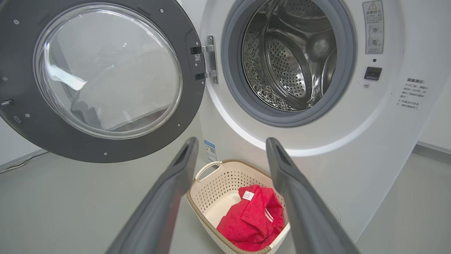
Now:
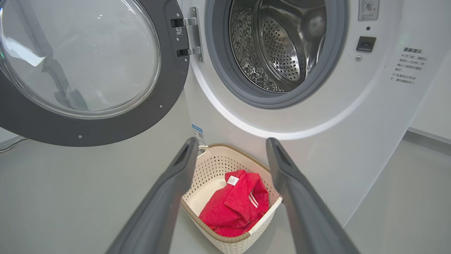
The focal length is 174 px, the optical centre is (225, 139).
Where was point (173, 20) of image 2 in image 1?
[192, 48]
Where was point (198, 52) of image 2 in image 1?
[214, 75]
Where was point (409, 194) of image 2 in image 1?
[417, 206]
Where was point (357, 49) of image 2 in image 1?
[365, 77]
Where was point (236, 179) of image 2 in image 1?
[252, 194]
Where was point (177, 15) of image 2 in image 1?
[196, 44]
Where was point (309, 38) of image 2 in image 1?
[314, 59]
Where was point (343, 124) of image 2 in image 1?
[353, 143]
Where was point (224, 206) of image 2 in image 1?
[242, 221]
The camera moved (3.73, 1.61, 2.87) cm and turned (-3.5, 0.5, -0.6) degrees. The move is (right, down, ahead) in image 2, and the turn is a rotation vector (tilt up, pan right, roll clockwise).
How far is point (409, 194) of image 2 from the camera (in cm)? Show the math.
In image 1: (417, 206)
Lens distortion: too large to triangulate
Depth ~ 54.6 cm
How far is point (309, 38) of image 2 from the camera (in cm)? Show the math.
In image 1: (314, 59)
Lens distortion: small
With the camera's turn undone = (314, 59) rotated by (3.5, -0.5, 0.6) degrees = (316, 47)
Disparity in y = 47 - 38 = 9 px, too small to triangulate
Depth ~ 59.9 cm
